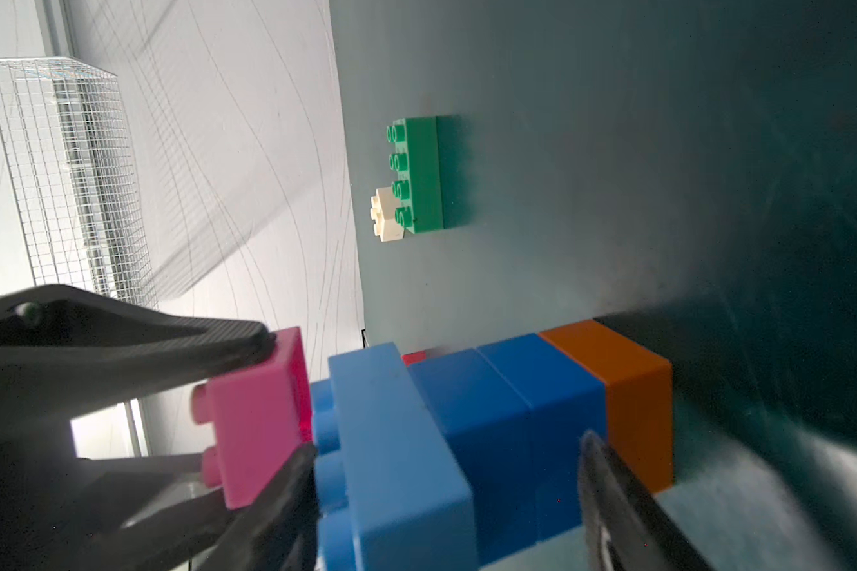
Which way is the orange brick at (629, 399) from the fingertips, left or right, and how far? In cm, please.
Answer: Right by 4.3 cm
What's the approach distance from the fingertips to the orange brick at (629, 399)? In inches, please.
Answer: Around 0.4 in
